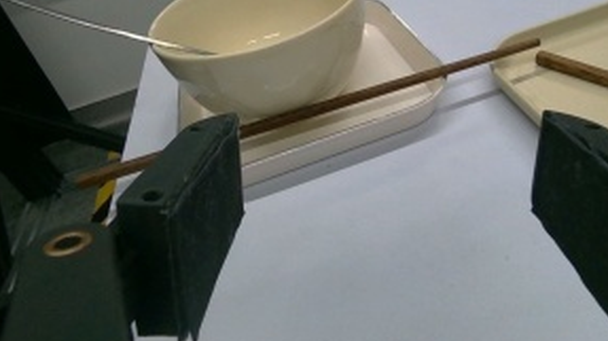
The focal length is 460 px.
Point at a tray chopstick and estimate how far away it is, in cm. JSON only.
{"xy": [115, 170], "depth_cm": 23.1}
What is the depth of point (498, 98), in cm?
24.8
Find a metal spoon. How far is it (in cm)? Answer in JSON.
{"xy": [170, 47], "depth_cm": 23.8}
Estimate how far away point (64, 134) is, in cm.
123.8
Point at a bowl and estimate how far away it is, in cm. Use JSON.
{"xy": [274, 15], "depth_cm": 30.2}
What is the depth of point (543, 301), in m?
0.157
